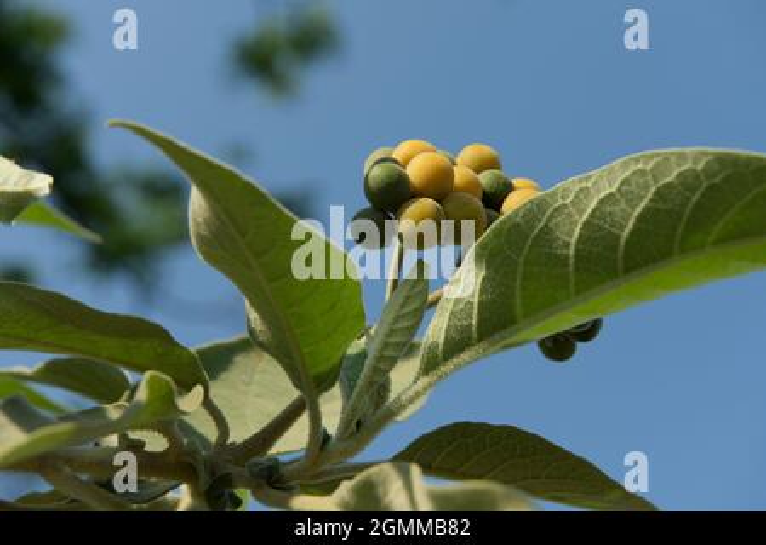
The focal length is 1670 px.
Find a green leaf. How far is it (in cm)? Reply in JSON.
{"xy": [266, 264], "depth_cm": 35.8}
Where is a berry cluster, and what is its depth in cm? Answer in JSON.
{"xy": [438, 189], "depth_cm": 41.5}
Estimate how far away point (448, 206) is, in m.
0.412
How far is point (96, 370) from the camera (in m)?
0.409
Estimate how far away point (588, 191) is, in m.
0.346
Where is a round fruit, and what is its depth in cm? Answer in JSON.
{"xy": [421, 223], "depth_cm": 40.8}
